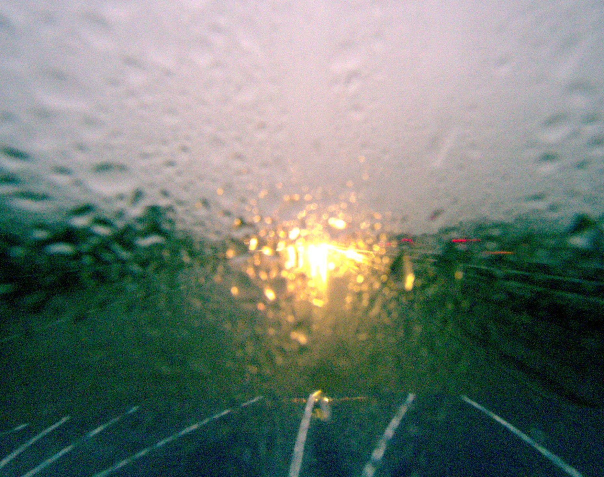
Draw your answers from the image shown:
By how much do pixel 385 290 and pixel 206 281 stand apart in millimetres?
8528

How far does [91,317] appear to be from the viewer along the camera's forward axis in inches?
293

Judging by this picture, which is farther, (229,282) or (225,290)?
(229,282)

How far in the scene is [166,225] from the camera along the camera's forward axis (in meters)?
21.7

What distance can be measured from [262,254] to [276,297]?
38310mm

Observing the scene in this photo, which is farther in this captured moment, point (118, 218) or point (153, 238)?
point (118, 218)

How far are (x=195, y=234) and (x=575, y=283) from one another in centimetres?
3247

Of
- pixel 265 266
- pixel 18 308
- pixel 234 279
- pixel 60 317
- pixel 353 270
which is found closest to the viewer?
pixel 60 317

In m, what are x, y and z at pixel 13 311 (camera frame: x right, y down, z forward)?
(-8.08, 2.06, 8.53)

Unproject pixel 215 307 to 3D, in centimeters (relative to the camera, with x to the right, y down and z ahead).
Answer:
(-233, 186, 798)

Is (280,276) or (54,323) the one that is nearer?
(54,323)

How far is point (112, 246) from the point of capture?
61.5 ft

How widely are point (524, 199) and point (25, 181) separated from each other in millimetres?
18465

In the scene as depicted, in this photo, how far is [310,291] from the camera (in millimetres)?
9752

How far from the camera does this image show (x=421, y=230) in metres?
55.4

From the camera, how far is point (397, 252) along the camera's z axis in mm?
16262

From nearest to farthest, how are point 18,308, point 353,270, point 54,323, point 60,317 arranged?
point 54,323, point 60,317, point 18,308, point 353,270

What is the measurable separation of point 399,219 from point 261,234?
34.2 meters

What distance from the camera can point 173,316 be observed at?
674 cm

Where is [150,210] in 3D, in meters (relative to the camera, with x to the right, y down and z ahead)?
(-10.92, -2.02, 21.80)

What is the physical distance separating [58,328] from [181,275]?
10718 mm

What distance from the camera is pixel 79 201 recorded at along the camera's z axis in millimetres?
35843

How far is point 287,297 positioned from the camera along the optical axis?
899 cm
